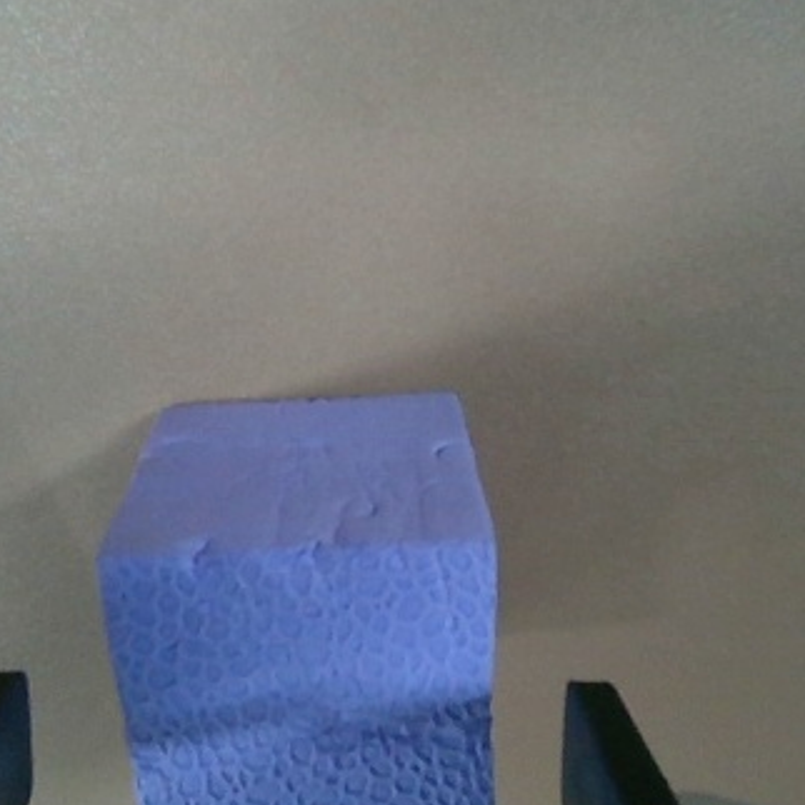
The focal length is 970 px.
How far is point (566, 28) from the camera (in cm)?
17.3
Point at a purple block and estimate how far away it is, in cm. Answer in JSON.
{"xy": [298, 631], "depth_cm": 14.3}
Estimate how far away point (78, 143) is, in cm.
17.8
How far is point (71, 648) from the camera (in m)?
0.21
